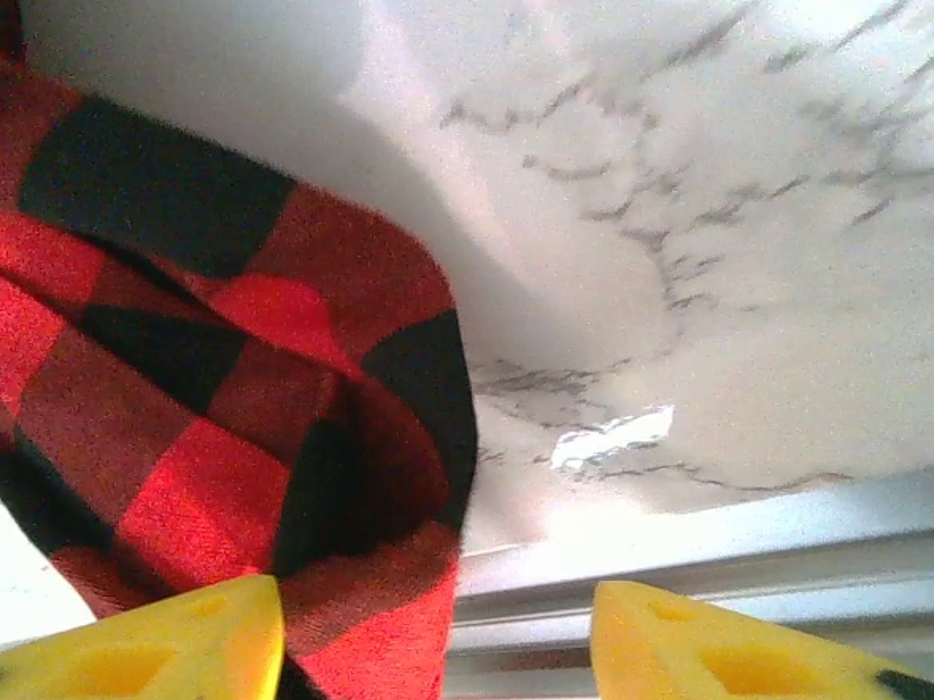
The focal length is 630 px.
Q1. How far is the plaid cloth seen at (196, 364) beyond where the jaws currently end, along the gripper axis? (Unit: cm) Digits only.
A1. 6.2

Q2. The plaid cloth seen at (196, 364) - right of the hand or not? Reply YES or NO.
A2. NO

